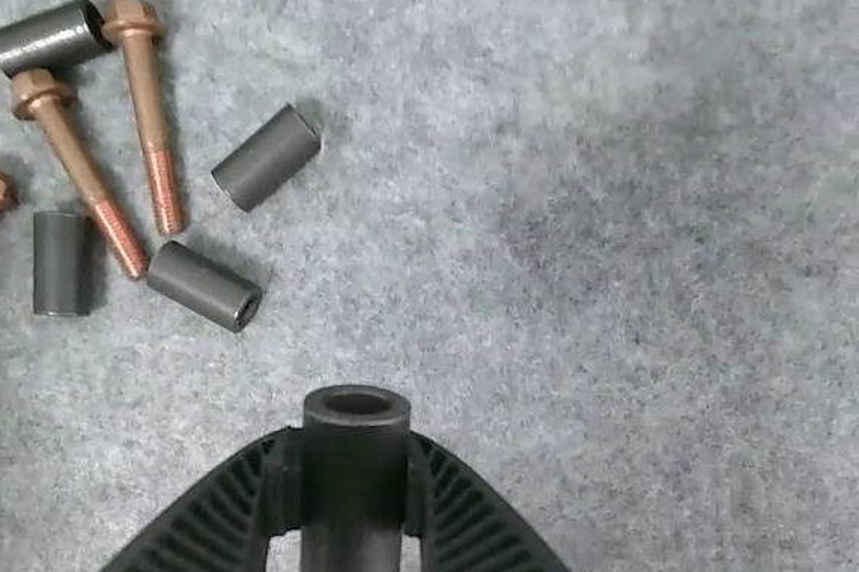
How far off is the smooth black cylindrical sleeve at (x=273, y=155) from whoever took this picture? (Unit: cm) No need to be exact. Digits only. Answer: 22
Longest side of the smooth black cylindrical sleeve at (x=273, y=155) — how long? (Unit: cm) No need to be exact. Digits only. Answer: 3
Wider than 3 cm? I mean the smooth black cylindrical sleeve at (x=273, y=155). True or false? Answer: False
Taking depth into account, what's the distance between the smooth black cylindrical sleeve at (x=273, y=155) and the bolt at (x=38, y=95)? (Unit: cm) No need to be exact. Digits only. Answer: 8
